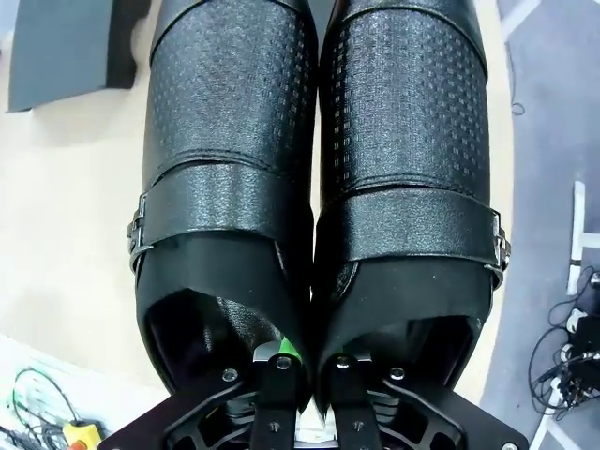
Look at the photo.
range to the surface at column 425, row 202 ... 98 mm
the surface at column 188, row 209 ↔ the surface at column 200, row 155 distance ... 18 mm
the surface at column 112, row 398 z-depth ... 554 mm
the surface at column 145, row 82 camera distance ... 383 mm
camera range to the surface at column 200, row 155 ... 102 mm
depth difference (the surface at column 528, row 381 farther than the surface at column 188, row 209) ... 1045 mm
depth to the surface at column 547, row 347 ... 1125 mm
